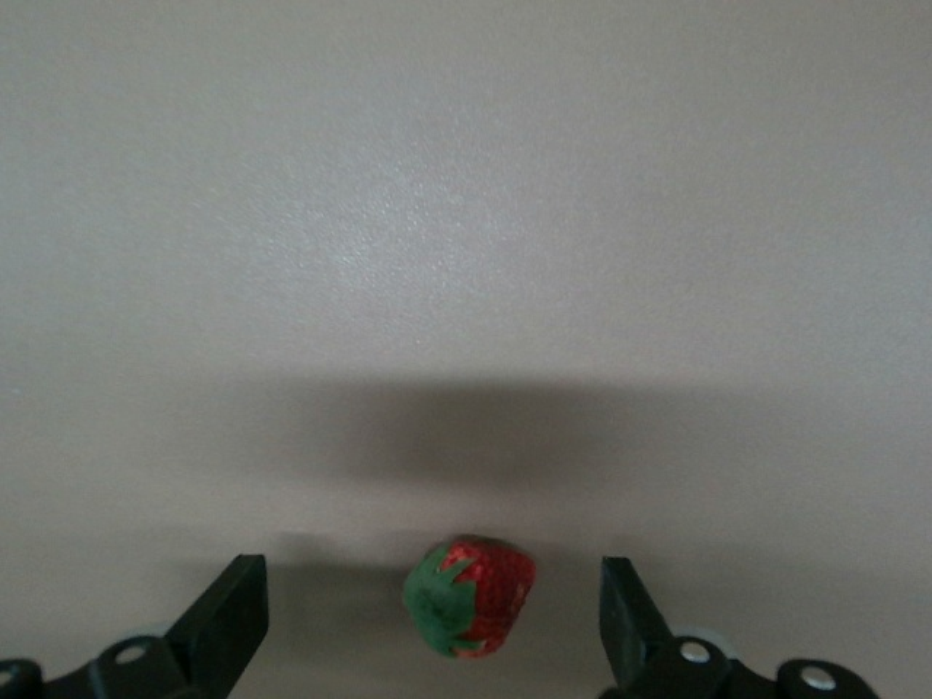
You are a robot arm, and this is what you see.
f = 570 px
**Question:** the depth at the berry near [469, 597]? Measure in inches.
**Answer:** 5.7 in or so.

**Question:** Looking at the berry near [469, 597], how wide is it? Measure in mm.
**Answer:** Looks like 30 mm.

